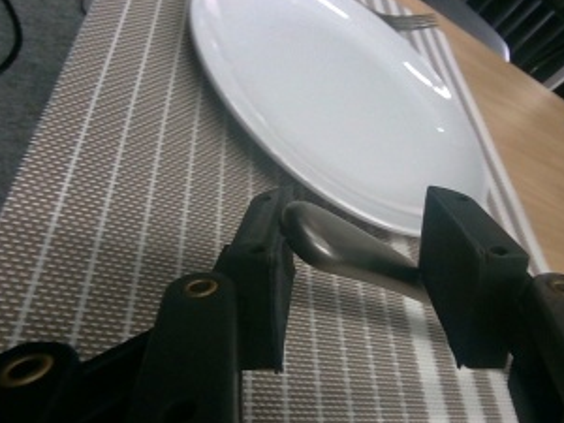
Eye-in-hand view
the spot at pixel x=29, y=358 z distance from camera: 6.0 cm.
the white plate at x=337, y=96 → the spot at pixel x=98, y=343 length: 18.3 cm.
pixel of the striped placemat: x=111, y=219
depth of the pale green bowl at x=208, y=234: Not in the image.
